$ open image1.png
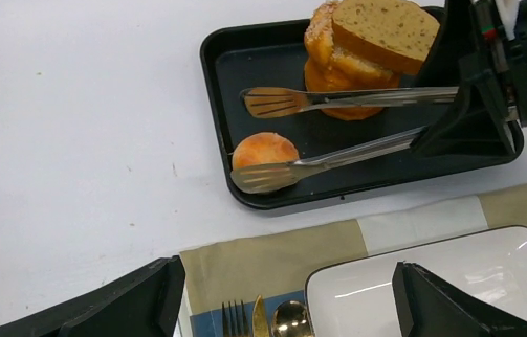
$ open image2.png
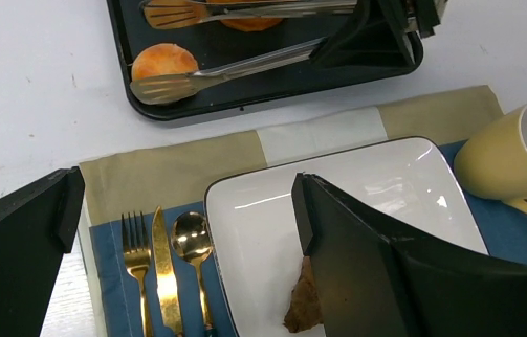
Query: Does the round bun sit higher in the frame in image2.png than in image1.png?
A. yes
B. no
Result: A
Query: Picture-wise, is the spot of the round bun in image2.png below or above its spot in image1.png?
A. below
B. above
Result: B
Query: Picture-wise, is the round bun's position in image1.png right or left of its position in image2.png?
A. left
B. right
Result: B
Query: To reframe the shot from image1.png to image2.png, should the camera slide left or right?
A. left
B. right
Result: B
